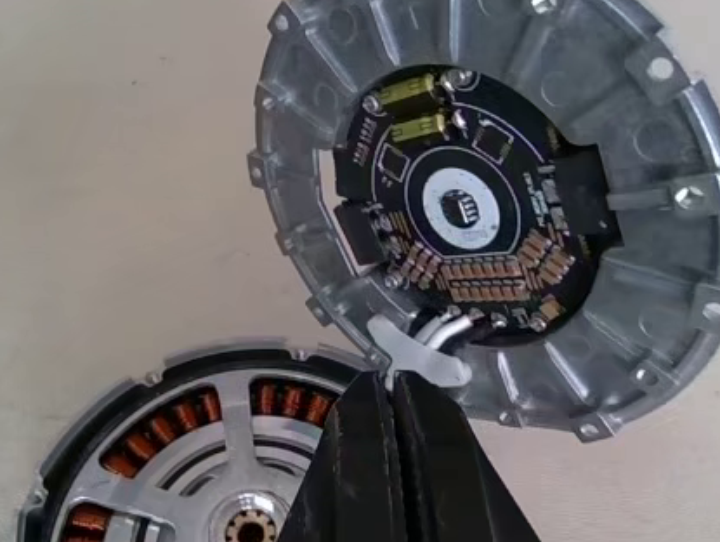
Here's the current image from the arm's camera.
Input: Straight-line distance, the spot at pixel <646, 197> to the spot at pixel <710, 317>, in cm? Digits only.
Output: 2
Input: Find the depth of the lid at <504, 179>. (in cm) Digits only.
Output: 12
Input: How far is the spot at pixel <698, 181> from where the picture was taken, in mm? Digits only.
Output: 91
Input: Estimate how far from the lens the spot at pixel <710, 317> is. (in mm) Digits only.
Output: 98
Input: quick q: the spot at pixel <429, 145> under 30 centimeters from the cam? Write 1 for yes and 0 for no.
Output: 1
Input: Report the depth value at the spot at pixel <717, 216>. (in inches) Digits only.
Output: 4
